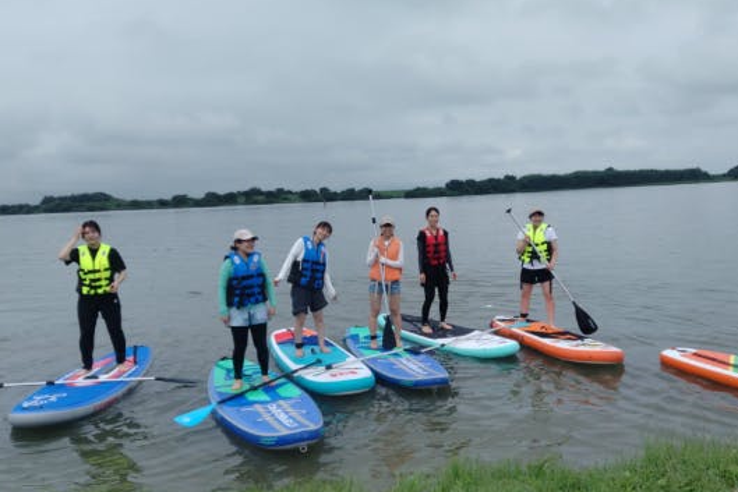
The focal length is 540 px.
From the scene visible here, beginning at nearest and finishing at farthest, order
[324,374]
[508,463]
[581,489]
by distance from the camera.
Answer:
1. [581,489]
2. [508,463]
3. [324,374]

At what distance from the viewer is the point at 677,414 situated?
673 centimetres

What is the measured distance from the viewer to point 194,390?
8719mm

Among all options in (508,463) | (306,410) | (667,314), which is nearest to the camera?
(508,463)

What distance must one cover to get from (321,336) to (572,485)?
538 cm

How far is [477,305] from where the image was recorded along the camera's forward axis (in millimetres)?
14737

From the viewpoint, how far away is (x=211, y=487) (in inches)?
221

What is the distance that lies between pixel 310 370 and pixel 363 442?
212 cm

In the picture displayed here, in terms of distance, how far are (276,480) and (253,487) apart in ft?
0.91

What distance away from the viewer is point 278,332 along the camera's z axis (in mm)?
10618

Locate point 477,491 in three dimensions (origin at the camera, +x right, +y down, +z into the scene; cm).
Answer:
(92, 208, 445)

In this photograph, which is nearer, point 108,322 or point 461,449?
point 461,449

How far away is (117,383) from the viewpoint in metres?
8.39

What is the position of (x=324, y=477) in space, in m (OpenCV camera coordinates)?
(-0.47, 2.46, 5.66)

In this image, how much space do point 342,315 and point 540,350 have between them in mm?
6068

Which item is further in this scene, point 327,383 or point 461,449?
point 327,383

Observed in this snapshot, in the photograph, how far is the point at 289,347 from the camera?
964cm

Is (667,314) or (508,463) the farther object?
(667,314)

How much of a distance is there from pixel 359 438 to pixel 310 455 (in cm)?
67

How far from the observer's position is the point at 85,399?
25.6 feet

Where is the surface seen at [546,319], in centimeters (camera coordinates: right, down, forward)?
(421, 177, 1261)

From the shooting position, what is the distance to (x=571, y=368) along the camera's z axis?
8800 mm

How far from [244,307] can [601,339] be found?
23.4ft
